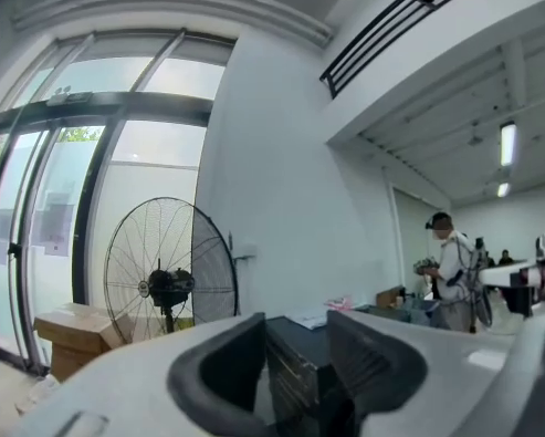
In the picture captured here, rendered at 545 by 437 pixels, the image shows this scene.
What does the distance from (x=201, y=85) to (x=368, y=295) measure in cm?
291.7

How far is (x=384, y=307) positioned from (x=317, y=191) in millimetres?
1448

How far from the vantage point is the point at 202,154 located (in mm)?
1137

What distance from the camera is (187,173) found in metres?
1.354

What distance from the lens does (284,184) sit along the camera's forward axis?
1.334 meters

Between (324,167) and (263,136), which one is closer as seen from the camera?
(263,136)

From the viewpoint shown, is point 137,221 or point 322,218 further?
point 322,218

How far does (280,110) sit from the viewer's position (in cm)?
150.6

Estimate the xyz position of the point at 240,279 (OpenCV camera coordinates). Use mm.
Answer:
(-215, 396, 1047)

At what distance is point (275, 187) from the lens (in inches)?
51.00

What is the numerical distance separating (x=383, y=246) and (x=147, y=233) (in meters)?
2.224

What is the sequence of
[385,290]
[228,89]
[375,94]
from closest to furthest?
1. [375,94]
2. [228,89]
3. [385,290]

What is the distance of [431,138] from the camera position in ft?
4.969

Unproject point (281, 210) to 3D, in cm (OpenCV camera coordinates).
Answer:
(6.7, -6.0, 126.8)

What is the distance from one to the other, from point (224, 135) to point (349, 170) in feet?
4.310

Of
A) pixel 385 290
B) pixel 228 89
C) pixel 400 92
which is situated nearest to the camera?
pixel 400 92

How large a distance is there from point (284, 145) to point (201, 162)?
28.24 inches

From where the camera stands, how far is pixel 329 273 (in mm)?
1309

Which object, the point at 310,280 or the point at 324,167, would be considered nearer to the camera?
the point at 310,280

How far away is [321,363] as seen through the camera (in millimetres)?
371

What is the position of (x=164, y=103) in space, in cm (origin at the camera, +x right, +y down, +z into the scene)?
(-103.9, -108.7, 128.8)

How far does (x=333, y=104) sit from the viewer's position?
5.030ft

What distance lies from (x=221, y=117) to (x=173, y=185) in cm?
67.6
